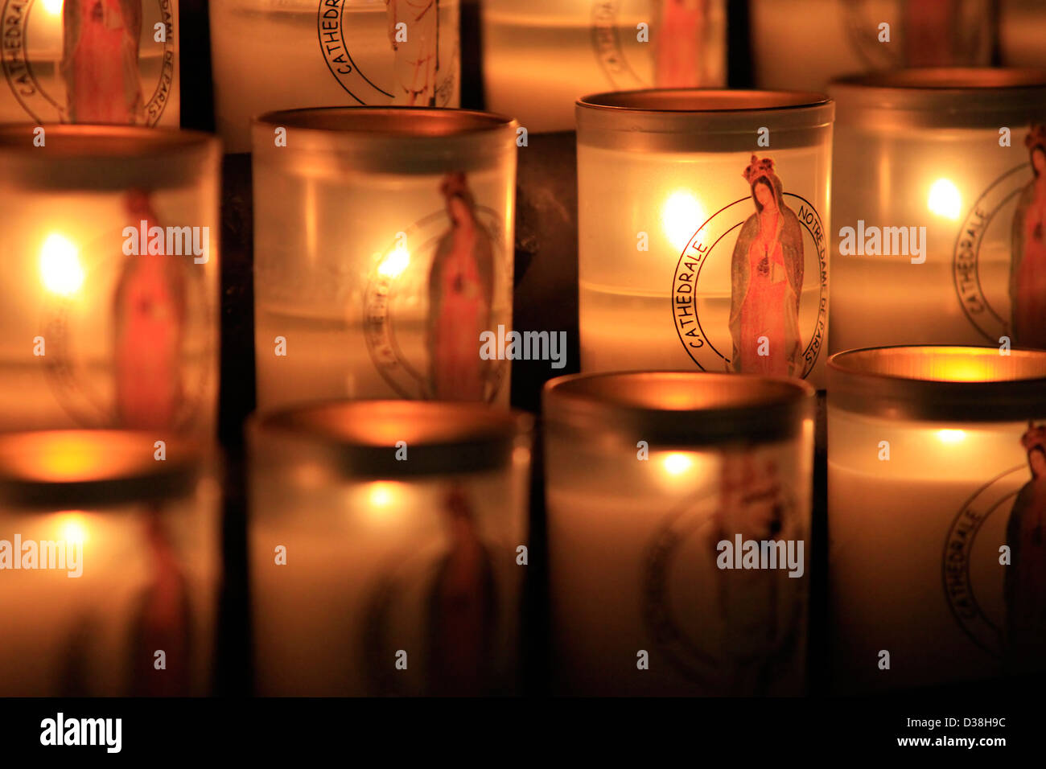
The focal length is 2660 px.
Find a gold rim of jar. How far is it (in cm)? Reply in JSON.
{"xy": [389, 426], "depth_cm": 58.4}
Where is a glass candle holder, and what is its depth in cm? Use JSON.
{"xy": [678, 532], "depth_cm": 57.8}
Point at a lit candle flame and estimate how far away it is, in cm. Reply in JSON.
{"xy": [61, 266], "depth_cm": 59.7}
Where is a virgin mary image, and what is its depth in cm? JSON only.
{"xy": [459, 300], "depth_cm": 62.8}
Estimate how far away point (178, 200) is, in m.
0.603
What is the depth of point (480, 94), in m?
0.730
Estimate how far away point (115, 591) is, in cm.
55.2
